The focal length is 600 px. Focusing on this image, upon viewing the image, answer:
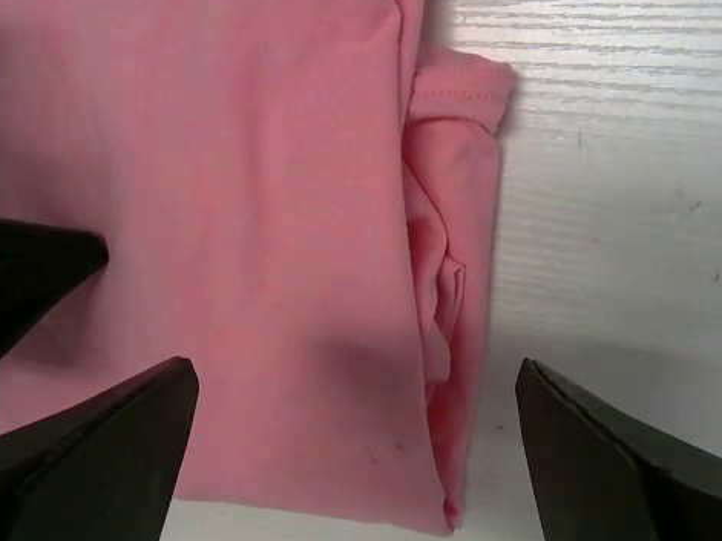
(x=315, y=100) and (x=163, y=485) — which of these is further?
(x=315, y=100)

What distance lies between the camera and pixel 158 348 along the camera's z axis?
238mm

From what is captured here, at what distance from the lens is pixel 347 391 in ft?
0.68

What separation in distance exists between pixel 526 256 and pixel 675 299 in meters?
0.05

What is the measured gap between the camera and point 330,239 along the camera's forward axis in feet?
0.65

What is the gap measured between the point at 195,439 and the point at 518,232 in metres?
0.15

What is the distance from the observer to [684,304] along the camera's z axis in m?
0.19

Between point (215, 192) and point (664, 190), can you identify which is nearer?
point (664, 190)

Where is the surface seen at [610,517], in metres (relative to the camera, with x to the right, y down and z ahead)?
(0.038, 0.038, 0.088)

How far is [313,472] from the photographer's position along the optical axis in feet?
0.73

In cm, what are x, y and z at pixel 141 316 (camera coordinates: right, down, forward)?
(-8.7, 1.9, 24.1)

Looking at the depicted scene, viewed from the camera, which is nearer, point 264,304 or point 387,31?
point 387,31

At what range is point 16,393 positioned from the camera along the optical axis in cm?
26.7

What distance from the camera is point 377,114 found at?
0.19 m

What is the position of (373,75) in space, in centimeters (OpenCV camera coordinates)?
(0.4, -5.9, 18.6)

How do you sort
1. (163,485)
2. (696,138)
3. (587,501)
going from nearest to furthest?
(587,501) → (163,485) → (696,138)

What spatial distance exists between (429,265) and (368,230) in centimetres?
2.5

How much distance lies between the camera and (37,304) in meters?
0.23

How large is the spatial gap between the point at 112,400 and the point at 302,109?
118 millimetres

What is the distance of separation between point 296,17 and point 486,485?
18.1 centimetres

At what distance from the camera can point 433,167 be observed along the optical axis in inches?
7.68

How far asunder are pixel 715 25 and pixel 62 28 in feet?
0.73

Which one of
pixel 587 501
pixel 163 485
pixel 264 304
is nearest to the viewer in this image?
pixel 587 501
